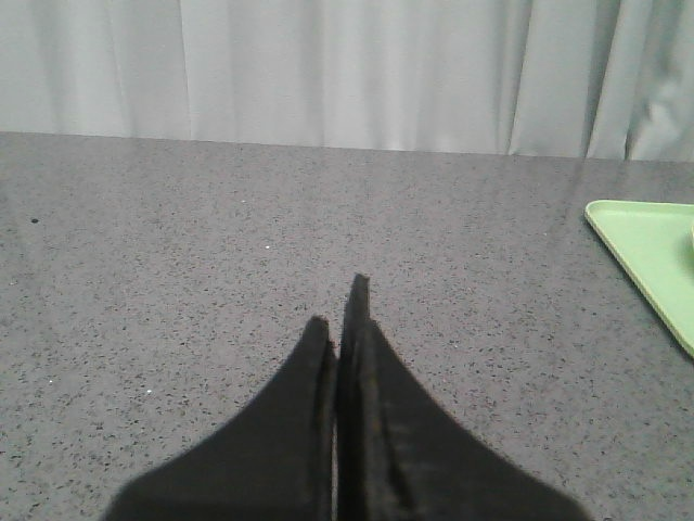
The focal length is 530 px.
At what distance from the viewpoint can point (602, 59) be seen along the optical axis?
69.1 centimetres

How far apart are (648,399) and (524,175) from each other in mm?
387

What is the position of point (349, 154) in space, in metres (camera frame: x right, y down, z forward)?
(0.002, -0.113, 0.737)

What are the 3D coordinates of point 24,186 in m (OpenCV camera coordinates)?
(-0.366, -0.057, 0.607)

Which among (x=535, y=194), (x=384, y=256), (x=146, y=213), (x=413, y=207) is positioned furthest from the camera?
(x=535, y=194)

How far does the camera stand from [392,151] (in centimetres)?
75.6

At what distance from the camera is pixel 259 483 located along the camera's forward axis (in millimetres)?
60

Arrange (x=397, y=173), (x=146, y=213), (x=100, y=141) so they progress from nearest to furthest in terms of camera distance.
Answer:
(x=146, y=213) → (x=397, y=173) → (x=100, y=141)

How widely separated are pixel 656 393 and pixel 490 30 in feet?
1.580

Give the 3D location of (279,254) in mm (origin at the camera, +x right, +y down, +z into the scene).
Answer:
(-65, 17, 500)

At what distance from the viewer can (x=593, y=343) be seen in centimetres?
40.3

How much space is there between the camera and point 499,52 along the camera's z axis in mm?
688

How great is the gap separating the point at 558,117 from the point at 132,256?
56.8 centimetres

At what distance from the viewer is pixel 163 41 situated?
0.690 m

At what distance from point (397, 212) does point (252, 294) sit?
21.1cm

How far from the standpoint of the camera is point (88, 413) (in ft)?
1.080

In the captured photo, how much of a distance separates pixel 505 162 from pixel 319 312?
0.424m

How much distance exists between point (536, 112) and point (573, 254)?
27.7 cm

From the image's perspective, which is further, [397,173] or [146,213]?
[397,173]

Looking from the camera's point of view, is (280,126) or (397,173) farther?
(280,126)

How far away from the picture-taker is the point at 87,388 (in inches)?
13.65

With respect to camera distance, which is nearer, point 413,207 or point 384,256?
point 384,256

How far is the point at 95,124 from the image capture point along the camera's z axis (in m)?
0.748
